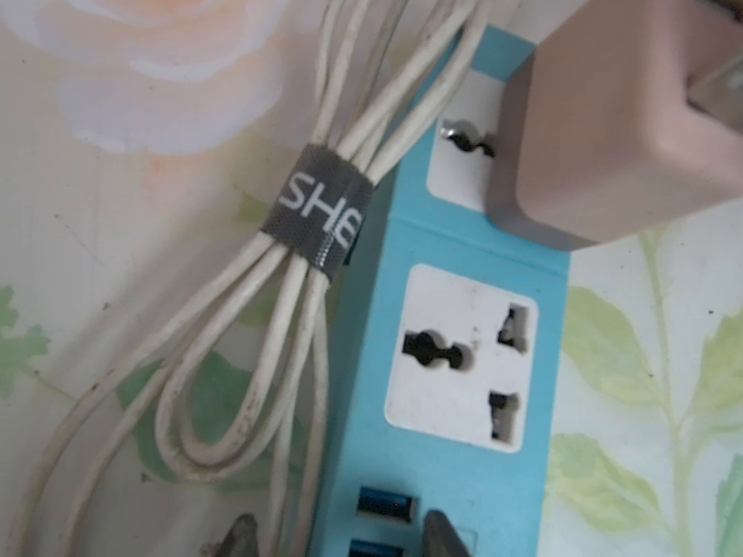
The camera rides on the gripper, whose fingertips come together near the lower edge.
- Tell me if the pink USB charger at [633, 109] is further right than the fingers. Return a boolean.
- True
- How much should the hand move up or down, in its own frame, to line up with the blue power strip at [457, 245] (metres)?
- 0.044 metres up
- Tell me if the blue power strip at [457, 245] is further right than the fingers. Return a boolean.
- True
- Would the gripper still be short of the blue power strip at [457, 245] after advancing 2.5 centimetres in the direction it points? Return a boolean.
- True
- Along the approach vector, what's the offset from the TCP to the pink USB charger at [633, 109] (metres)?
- About 0.016 metres
